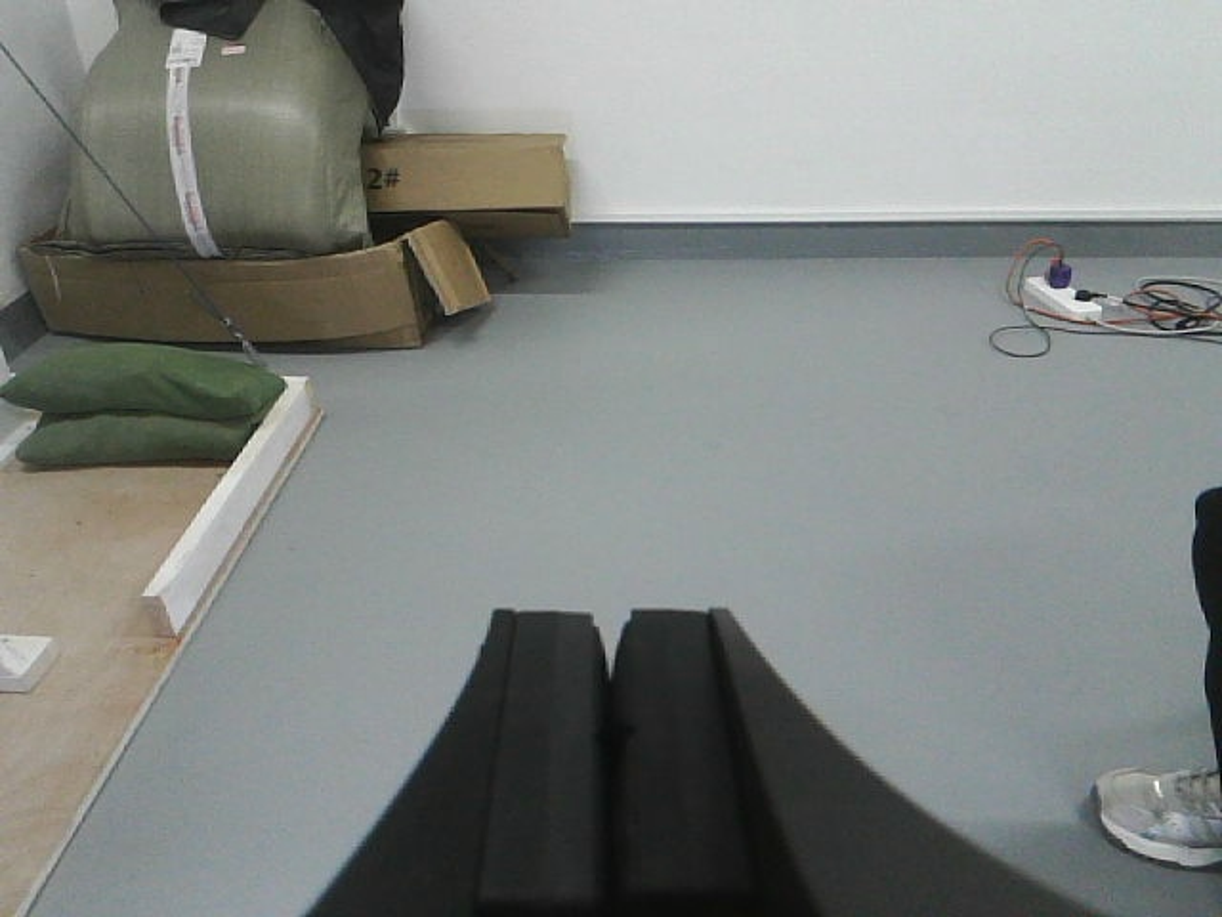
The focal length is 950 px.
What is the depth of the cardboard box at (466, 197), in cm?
232.3
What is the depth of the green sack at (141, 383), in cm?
182.9
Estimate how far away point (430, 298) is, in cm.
228.5
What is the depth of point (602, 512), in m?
1.657
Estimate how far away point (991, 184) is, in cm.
251.4
